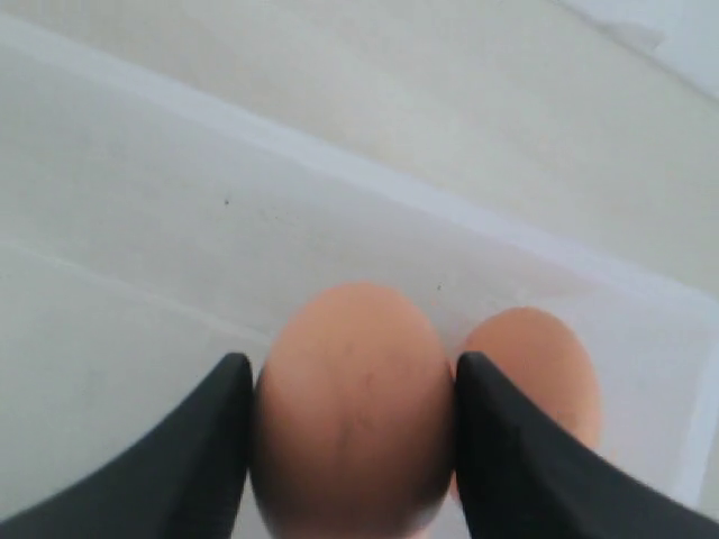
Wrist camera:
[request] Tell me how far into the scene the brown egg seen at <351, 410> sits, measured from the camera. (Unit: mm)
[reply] Approx. 91 mm
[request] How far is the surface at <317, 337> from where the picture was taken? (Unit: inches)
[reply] Approx. 4 in
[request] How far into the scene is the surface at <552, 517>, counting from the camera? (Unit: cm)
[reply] Approx. 7 cm
